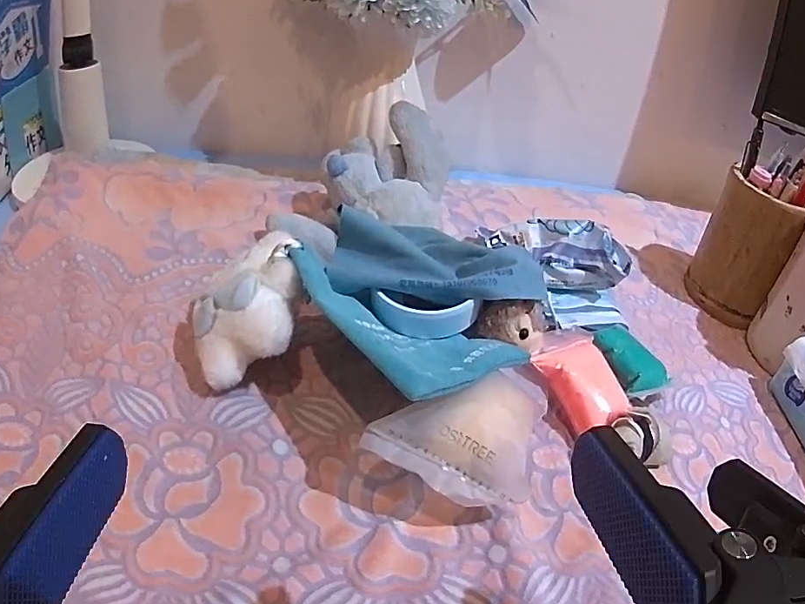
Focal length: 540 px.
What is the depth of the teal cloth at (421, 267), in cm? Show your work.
Actual size ≈ 12.6 cm
Edges: (335, 247), (544, 296)
Apparent size = √((544 − 335)² + (296 − 247)²) = 215 px
Depth = focal length × actual size ÷ apparent size = 540 × 12.6 ÷ 215 = 31.6 cm
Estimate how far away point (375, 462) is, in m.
0.255
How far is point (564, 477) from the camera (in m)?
0.251
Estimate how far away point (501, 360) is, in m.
0.243
